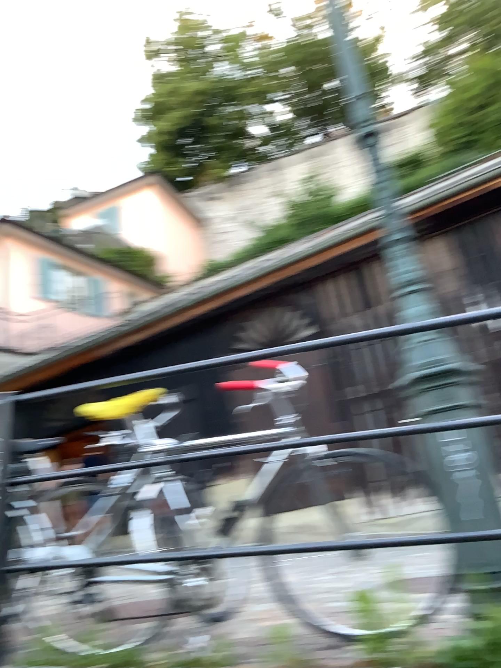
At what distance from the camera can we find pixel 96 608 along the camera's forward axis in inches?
114

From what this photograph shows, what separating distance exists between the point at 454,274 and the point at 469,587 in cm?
99

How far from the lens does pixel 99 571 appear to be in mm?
2107

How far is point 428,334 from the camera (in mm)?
1878

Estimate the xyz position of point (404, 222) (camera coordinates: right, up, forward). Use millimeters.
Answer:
(585, 396, 2096)

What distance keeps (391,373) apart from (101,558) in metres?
1.25

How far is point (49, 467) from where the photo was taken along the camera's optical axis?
1995mm

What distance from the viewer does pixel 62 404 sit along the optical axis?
208 centimetres

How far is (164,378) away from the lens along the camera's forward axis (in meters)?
1.94

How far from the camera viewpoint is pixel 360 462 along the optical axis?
6.22 feet

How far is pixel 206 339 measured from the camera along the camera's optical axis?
82.2 inches

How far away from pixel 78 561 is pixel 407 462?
129cm

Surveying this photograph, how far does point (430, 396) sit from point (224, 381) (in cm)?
69

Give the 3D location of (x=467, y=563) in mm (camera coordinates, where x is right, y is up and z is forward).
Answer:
(668, -726, 1705)

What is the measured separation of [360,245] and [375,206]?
6.6 inches

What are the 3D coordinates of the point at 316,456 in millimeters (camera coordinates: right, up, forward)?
(226, -442, 1894)

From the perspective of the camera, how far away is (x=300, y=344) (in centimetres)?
185
